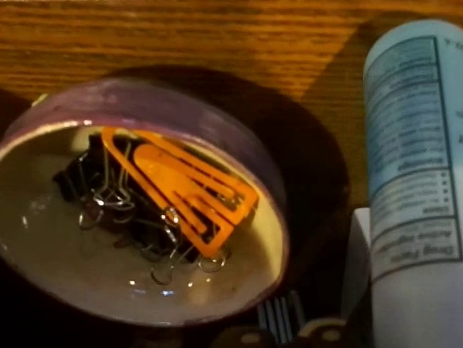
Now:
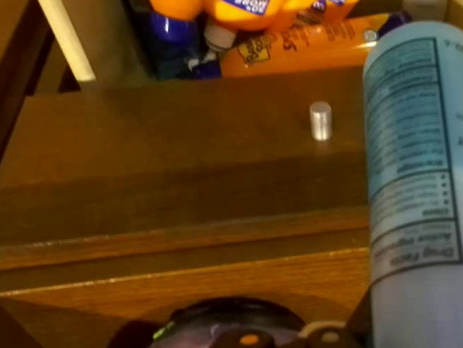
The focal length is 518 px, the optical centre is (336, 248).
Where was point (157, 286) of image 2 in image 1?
[42, 28]
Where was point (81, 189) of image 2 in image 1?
out of view
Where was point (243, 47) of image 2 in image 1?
out of view
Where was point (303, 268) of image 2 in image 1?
[257, 25]
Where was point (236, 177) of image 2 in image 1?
out of view
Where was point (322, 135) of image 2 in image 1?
out of view
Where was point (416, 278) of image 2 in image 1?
moved
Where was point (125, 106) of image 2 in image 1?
out of view
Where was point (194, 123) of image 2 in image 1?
out of view
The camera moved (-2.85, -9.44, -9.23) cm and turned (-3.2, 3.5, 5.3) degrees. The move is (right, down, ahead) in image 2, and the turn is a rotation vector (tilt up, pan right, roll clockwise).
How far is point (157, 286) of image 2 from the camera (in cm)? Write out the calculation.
Same point in image 1: (42, 28)
Lens distortion: small
With the camera's turn undone = (42, 28) rotated by (3.2, -3.5, -5.3) degrees = (-32, 15)
Disparity in y = 15 - 286 = -271 px
Pixels from centre = 15 - 248 = -233 px
Depth = (focal length × move down - pixels from centre × move ahead) / disparity = (518 × (-9.44) - (-233) × (-9.23)) / (-271) = (-4889.92 - 2150.59) / (-271) = -7040.51 / (-271) = 26.0 cm
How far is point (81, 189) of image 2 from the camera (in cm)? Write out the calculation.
Same point in image 1: out of view, so can't triangulate
Estimated depth ≈ 26.4 cm
